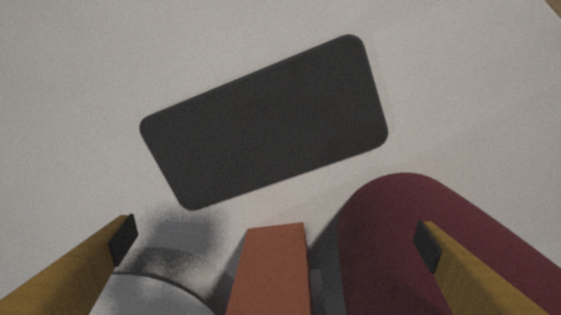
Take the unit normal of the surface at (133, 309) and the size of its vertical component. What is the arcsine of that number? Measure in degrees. 90
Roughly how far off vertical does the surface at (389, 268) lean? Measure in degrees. 2
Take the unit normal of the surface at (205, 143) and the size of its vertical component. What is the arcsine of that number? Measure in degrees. 90
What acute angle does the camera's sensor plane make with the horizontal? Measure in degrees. 20
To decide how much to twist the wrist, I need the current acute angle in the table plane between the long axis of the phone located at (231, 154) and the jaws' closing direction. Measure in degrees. 23
